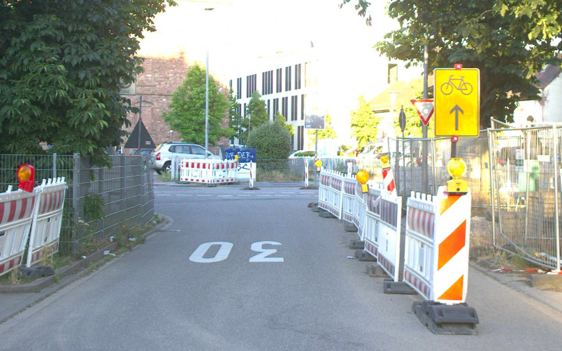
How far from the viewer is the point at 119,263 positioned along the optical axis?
16131mm

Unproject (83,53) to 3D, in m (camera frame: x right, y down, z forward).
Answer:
(-2.87, -1.77, 16.03)

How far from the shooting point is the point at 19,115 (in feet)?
50.1

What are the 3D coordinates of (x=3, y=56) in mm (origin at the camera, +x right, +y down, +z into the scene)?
(-4279, -1816, 17015)

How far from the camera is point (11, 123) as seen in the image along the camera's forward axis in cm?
1546

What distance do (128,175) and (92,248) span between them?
3926mm

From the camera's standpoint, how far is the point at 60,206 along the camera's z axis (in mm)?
14327

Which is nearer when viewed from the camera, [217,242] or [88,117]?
[88,117]

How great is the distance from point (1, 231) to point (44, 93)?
3.98m

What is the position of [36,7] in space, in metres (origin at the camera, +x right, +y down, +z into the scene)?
(-3.72, -2.54, 16.81)

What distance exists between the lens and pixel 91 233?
1576cm

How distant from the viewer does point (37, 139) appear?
15662mm

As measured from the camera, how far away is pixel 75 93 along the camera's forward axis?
50.8 ft

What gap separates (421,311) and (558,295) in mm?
2802

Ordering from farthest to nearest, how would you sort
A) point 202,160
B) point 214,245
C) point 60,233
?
point 202,160
point 214,245
point 60,233

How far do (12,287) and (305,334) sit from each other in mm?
4198

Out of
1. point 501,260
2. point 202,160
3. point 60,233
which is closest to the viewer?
point 60,233

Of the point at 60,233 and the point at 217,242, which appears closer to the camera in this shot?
the point at 60,233

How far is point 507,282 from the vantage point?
14301mm

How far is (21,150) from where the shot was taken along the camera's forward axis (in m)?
16.0

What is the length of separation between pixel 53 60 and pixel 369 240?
641 centimetres

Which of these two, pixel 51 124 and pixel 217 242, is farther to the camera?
pixel 217 242

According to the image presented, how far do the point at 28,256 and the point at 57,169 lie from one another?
2.59 meters
